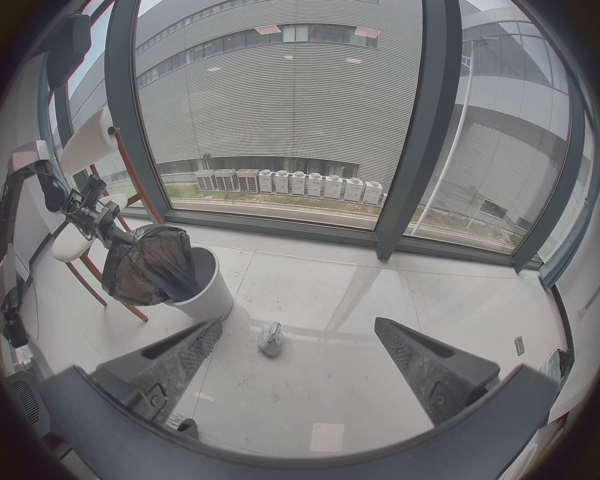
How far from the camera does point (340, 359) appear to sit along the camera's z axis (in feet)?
1.555

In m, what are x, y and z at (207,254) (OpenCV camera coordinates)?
(-0.315, 0.045, 0.513)

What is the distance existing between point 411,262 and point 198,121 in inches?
52.49

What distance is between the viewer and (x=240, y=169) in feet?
2.501

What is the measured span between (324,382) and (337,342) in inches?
5.85

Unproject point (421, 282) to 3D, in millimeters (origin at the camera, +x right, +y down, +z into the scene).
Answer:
(630, 210, 697)

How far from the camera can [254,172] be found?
76.4 centimetres

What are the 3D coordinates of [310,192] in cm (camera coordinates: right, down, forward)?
(5.8, -24.5, 79.4)

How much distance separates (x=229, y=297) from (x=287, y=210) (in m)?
0.537

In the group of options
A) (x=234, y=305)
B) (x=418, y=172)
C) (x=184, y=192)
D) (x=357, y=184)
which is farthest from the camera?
(x=184, y=192)

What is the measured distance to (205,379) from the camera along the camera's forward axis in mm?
396

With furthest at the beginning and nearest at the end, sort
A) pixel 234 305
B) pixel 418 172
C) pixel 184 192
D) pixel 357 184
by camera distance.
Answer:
pixel 184 192
pixel 357 184
pixel 234 305
pixel 418 172

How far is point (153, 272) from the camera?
1.040 feet

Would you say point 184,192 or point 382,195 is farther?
point 184,192

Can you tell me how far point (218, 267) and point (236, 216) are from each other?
56.3 cm

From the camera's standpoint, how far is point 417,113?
422 mm

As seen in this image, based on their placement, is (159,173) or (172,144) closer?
(172,144)

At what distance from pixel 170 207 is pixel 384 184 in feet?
4.557

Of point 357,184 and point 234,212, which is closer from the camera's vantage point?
point 357,184

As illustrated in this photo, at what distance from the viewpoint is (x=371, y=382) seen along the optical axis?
0.408 metres

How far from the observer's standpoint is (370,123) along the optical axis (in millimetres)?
535

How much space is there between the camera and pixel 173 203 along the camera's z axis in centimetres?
97.5

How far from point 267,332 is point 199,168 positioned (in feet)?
2.933
